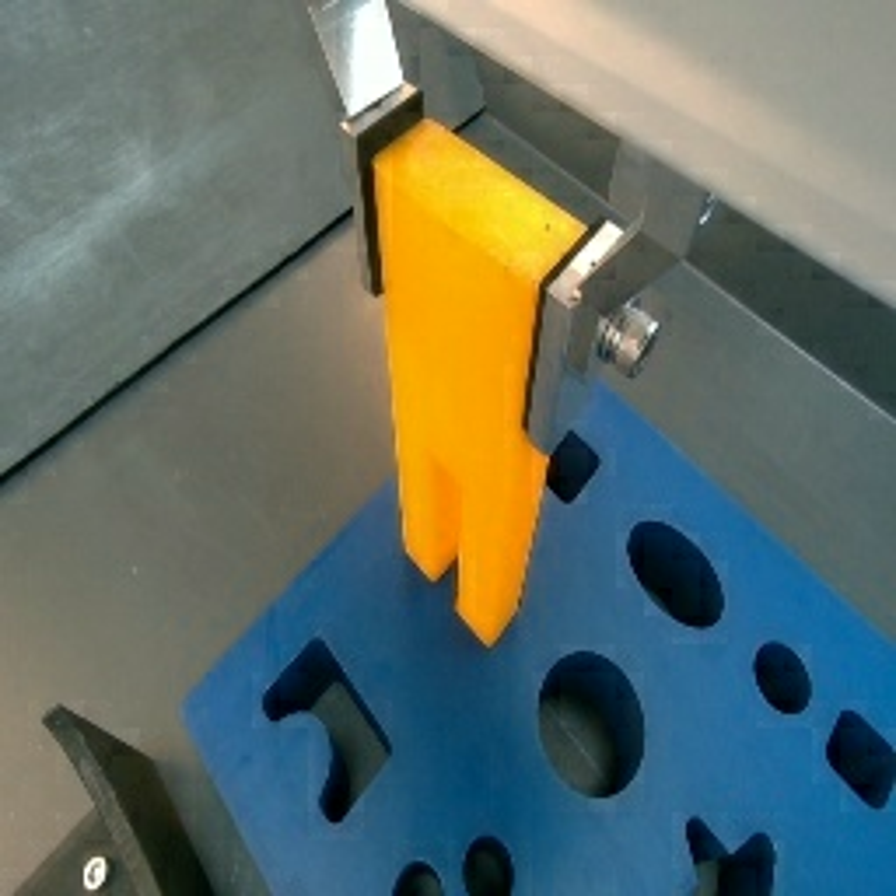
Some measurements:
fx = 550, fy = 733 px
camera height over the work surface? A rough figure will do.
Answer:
0.28 meters.
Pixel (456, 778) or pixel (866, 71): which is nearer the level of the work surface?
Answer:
Pixel (456, 778).
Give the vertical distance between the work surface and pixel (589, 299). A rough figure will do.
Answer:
0.20 meters.
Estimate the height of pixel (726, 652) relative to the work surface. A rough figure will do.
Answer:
0.05 meters.
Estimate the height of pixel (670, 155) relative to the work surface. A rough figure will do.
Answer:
0.23 meters.
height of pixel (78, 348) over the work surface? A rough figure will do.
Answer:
0.02 meters.
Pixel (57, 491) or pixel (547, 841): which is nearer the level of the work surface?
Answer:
Pixel (57, 491).
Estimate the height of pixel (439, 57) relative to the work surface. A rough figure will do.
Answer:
0.03 meters.
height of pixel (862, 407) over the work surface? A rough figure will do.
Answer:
0.00 meters.
